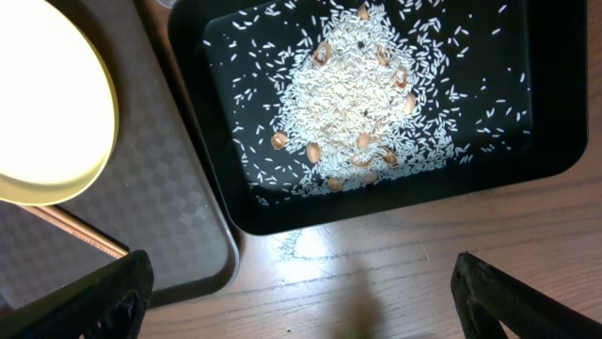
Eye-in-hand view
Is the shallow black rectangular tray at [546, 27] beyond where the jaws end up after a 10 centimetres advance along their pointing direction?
yes

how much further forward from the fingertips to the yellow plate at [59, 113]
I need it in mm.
196 millimetres

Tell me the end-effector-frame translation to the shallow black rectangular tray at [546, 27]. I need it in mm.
right 179 millimetres, up 73 millimetres and forward 170 millimetres

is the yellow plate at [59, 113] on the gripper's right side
no

